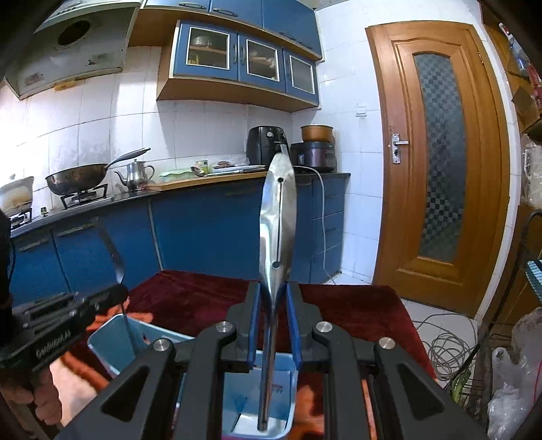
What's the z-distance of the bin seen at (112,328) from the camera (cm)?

15.5 centimetres.

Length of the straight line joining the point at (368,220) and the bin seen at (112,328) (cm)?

145.8 centimetres.

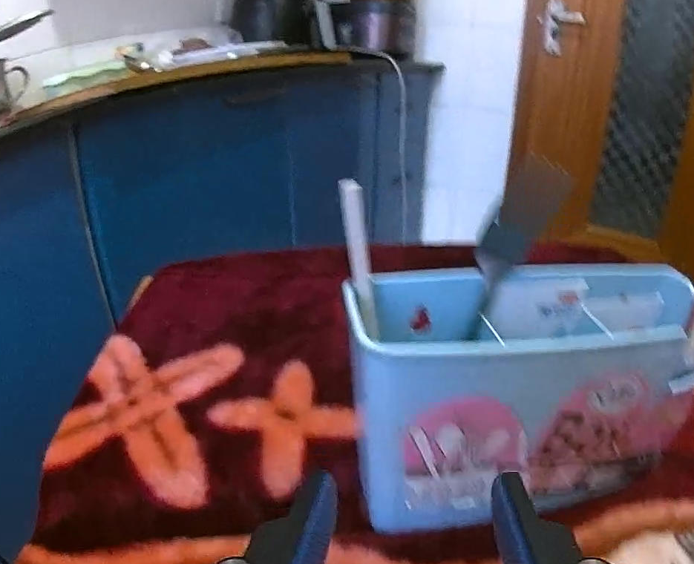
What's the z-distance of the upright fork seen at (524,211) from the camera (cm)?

19.1 centimetres.

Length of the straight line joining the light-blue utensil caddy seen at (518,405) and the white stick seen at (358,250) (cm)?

9.3 centimetres.

